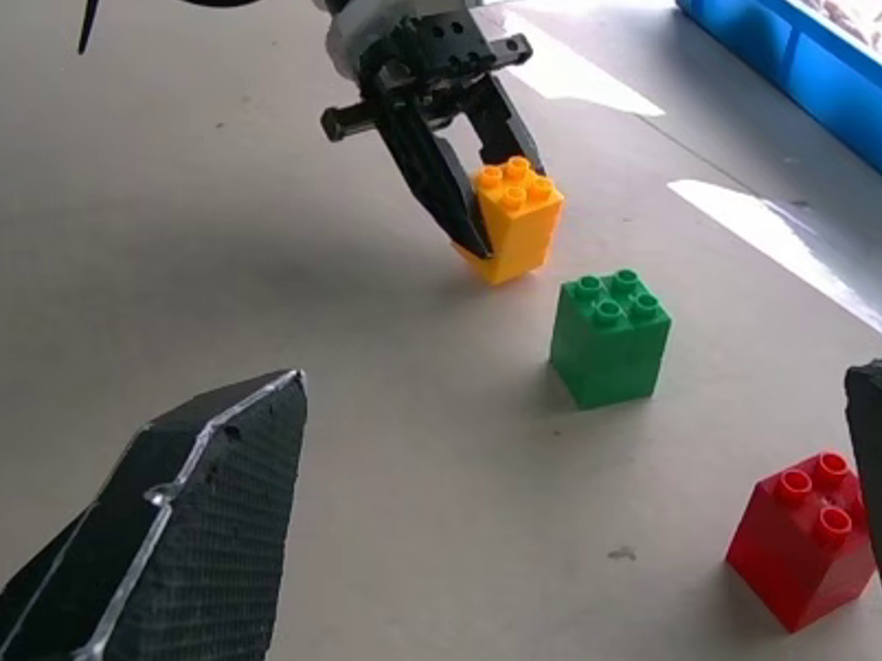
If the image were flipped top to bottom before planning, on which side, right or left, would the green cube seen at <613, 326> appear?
right
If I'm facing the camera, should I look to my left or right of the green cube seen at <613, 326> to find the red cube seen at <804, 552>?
left
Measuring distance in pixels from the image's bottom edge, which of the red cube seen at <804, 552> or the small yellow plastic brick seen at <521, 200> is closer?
the red cube
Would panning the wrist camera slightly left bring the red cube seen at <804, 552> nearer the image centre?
no
